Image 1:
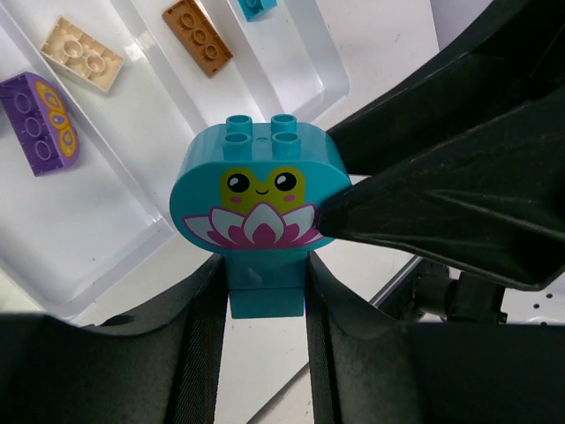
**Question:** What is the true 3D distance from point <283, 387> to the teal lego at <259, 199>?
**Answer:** around 0.370 meters

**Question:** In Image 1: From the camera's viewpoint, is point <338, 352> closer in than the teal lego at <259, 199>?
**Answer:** yes

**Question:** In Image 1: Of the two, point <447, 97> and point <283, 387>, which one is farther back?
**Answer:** point <283, 387>

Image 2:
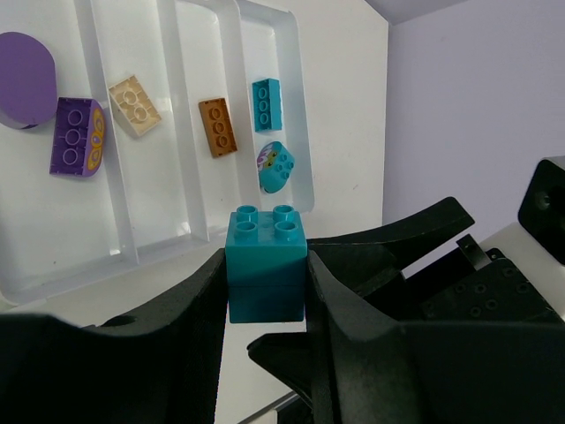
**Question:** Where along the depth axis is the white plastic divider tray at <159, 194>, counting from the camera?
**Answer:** around 0.359 meters

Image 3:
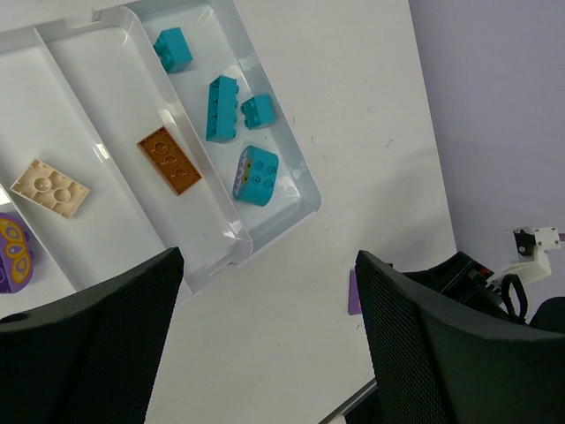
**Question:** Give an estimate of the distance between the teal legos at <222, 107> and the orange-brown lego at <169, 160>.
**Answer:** around 0.077 meters

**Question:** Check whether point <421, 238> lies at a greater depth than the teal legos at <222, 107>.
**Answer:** yes

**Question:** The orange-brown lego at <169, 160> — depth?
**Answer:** around 0.349 meters

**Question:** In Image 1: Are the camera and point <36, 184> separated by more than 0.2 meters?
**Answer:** yes

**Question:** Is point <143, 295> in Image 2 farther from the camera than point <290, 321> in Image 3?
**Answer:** no

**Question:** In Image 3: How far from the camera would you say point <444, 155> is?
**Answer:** around 0.634 meters

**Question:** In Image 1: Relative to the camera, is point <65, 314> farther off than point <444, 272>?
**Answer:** no

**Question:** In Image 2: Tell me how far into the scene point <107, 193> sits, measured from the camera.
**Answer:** around 0.320 meters

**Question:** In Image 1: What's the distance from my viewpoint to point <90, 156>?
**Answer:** around 0.272 meters

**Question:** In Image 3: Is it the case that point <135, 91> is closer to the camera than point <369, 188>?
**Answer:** yes

